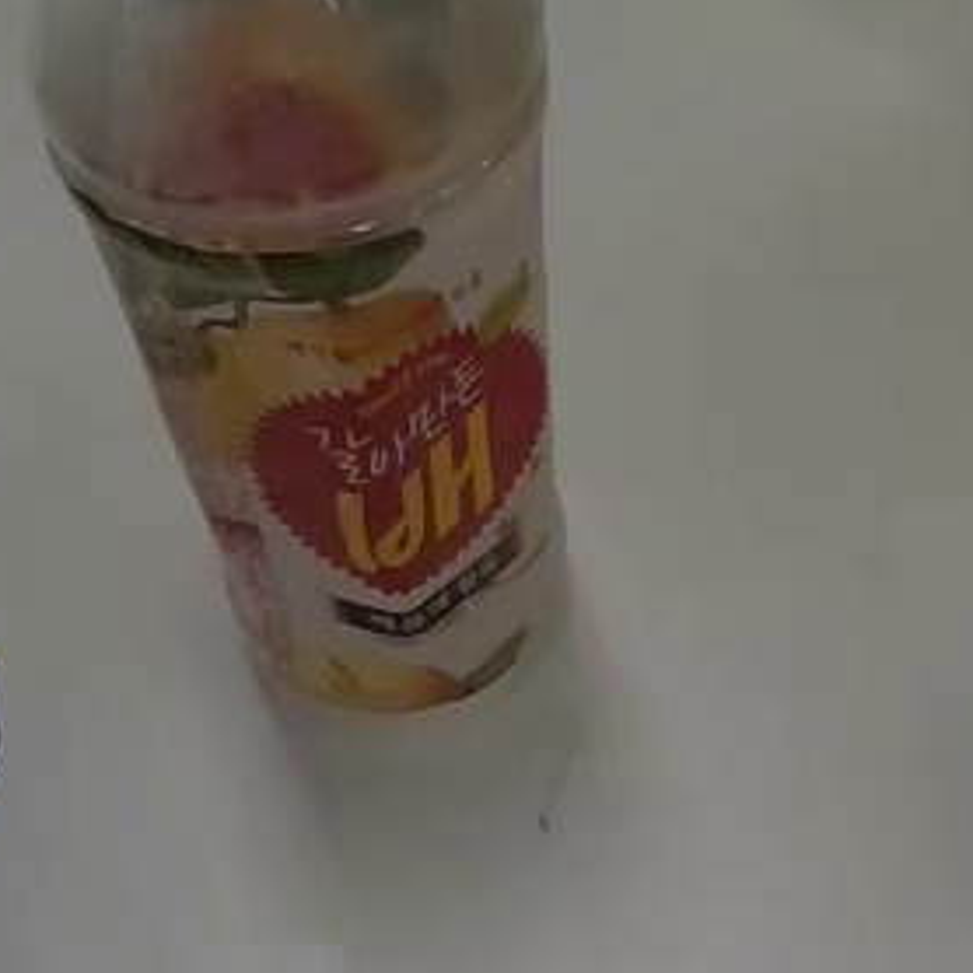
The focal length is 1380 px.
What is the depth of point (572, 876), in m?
0.249
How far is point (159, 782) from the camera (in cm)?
26.2
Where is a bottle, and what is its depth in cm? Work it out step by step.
Position in the image: (302, 106)
Endpoints: (40, 104), (544, 89)
Span in the image = sqrt((544 - 40)**2 + (104 - 89)**2) = 504 px
Actual span ~ 6.2 cm
Distance = focal length * actual span / span in the image = 1380 * 6.2 / 504 = 17.0 cm
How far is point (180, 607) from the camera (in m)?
0.287
